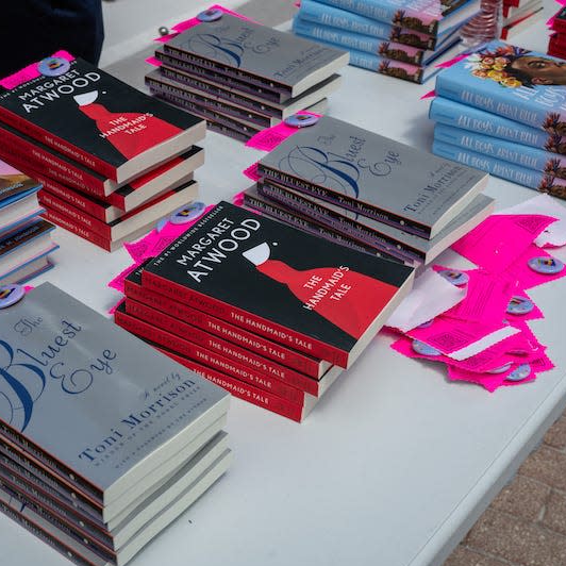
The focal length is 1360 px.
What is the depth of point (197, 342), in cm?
112.4
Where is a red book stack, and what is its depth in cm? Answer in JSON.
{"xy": [97, 149], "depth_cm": 122.2}
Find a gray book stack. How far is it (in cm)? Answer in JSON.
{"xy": [369, 192], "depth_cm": 121.7}
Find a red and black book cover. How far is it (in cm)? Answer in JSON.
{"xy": [281, 283], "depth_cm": 111.7}
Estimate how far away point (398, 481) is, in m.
1.06
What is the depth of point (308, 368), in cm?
107.8
